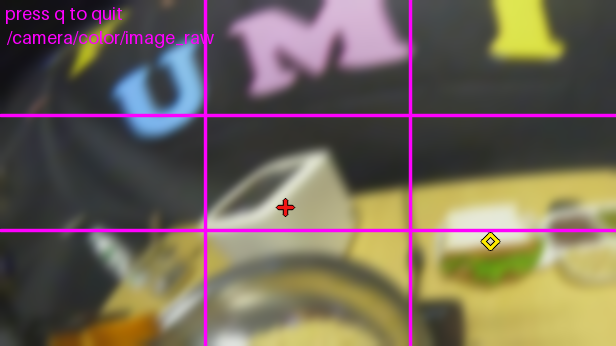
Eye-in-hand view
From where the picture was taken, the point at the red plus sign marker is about 31.9 cm away.
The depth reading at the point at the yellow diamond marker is 24.0 cm.
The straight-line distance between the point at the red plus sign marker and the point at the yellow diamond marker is 21.8 cm.
